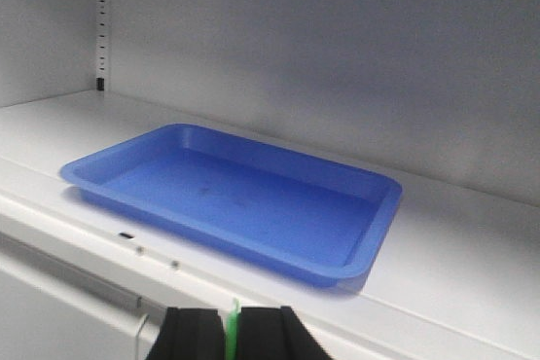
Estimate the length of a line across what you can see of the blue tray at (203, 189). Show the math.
Actual span ≈ 32.7 cm
Edge pixels: (87, 156), (382, 240)
Apparent span = √((382 - 87)² + (240 - 156)²) = 307 px
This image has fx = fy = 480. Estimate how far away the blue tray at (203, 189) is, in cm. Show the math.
Distance = focal length × actual span / apparent span = 480 × 32.7 / 307 = 51.1 cm
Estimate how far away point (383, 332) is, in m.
0.38
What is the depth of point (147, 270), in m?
0.42
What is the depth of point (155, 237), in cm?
45.6
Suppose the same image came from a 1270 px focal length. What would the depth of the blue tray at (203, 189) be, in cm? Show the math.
Distance = focal length × actual span / apparent span = 1270 × 32.7 / 307 = 135.3 cm
